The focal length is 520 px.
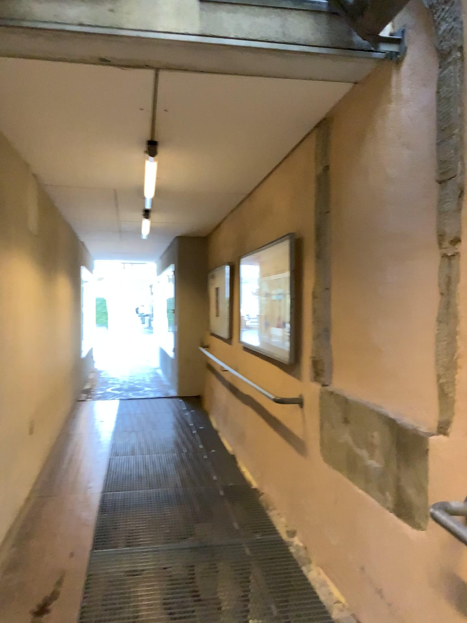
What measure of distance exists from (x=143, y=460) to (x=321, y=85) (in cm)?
368

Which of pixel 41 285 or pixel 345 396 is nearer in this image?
pixel 345 396

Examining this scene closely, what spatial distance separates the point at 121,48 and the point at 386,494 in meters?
2.18

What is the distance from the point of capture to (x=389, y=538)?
2.18 meters

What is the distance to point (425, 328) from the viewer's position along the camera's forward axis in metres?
2.01

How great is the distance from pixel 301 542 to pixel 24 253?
9.18 feet

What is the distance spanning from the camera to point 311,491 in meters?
3.16

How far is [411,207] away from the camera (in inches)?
83.5

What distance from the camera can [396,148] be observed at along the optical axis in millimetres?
2244

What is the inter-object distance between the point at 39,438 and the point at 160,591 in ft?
6.65

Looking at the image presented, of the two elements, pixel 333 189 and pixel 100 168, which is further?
pixel 100 168

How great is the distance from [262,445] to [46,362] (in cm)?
209

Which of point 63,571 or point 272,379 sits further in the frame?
point 272,379

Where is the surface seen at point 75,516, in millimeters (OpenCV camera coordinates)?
(-1110, 1439, 3633)

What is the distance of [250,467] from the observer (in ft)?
14.7

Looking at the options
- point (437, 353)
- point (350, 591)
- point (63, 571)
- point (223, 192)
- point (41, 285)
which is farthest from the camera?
point (223, 192)

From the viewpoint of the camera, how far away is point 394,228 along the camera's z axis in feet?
7.46

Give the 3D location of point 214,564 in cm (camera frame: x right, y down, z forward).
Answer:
(-12, 146, 298)

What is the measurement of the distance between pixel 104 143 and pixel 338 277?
1.75 meters

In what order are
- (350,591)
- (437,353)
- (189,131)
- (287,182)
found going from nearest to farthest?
(437,353), (350,591), (189,131), (287,182)

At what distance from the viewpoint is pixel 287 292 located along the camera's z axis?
11.9 ft

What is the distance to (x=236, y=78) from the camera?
2.44 metres

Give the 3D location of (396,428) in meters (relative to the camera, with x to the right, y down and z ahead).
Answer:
(0.67, 0.49, 2.16)
